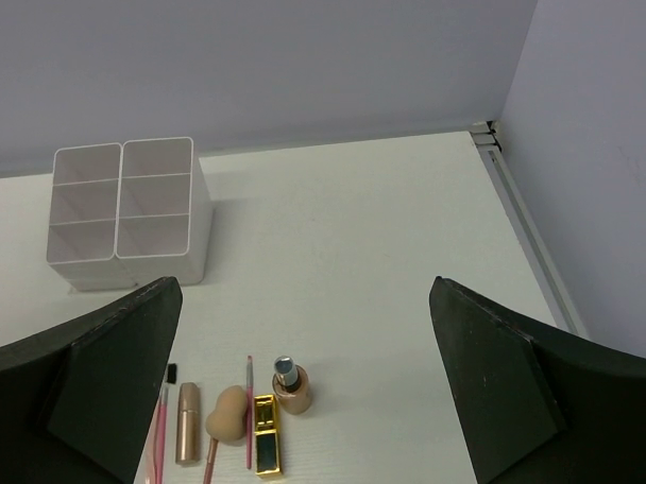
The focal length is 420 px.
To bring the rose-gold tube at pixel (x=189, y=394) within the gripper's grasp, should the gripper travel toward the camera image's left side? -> yes
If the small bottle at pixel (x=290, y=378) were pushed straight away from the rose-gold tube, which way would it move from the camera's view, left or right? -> right
